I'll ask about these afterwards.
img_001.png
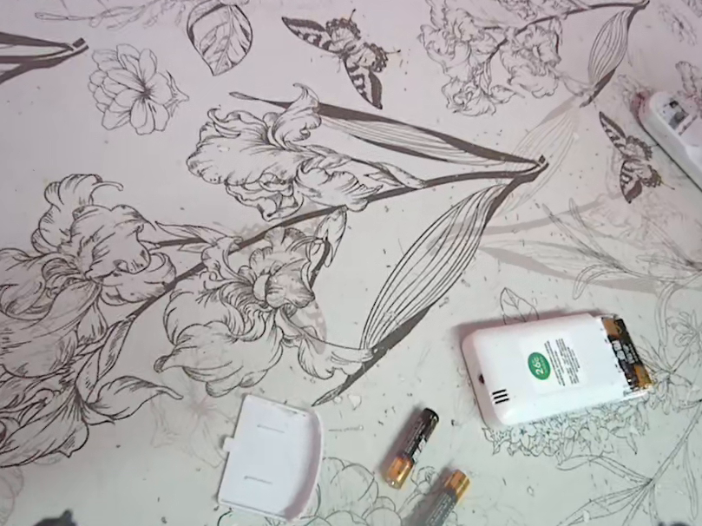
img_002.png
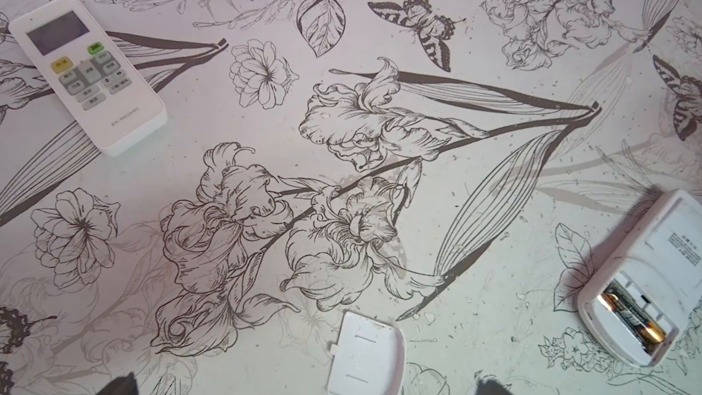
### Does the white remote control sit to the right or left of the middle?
left

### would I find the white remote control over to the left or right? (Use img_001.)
right

